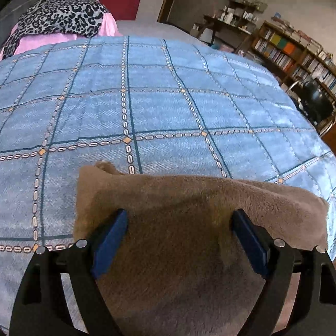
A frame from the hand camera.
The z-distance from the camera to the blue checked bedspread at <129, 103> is 259 mm.
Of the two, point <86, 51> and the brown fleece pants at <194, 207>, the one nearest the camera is the brown fleece pants at <194, 207>.
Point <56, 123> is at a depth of 200 mm.
